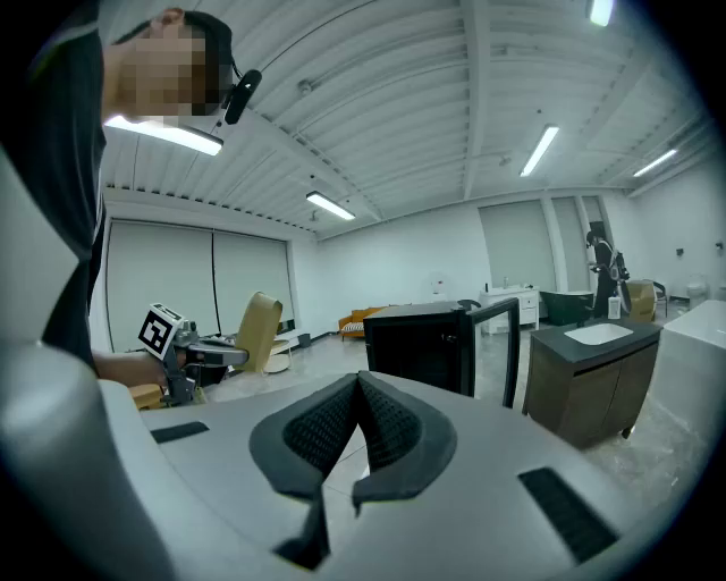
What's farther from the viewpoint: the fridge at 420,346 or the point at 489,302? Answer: The point at 489,302.
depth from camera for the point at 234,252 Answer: Roughly 290 cm.
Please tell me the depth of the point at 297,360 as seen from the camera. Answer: Roughly 307 cm.
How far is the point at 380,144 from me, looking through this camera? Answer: Roughly 182 cm.
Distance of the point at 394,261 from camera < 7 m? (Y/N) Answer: Y.
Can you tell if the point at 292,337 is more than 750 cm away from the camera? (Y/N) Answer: N.
